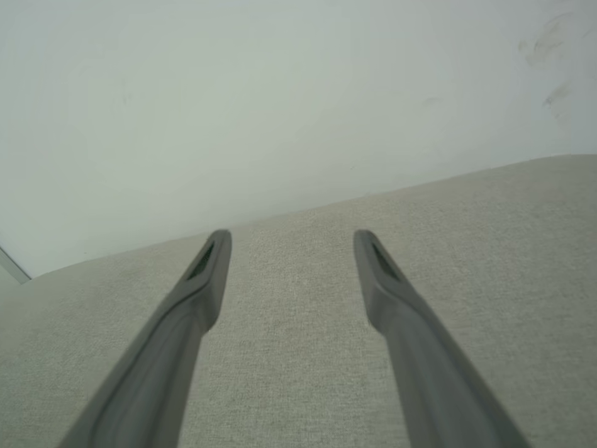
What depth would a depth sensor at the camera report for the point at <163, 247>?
53.1 centimeters
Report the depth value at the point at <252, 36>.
52.0 centimeters
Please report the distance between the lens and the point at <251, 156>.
63.0 centimeters
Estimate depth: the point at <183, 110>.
59.5 centimeters
